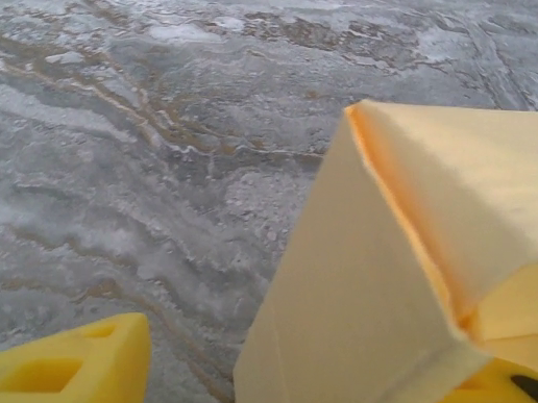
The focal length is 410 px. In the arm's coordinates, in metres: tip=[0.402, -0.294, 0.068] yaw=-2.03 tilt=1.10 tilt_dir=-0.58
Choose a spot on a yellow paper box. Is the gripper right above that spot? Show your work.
Yellow paper box: at (418, 274)
Spot straight below the gripper: (204, 377)
Error right in the picture ≈ 0.009 m
Error up in the picture ≈ -0.007 m (measured in the arm's xy plane; from this camera angle, the point appears above the landing spot)
Picture right, in the arm's axes = (cos(yaw), sin(yaw)) = (cos(-2.03), sin(-2.03)) = (-0.443, -0.896)
Picture up, in the arm's axes = (-sin(yaw), cos(yaw)) = (0.896, -0.443)
Move = error right × picture right + error up × picture up = 0.009 × (-0.443, -0.896) + (-0.007) × (0.896, -0.443) = (-0.010, -0.005) m
Target = tip + move = (0.402, -0.294) + (-0.010, -0.005) = (0.392, -0.299) m
Length of the move = √((-0.010)² + (-0.005)²) = 0.011 m
Lined up (within 0.02 m)? 0.011 < 0.02, so yes
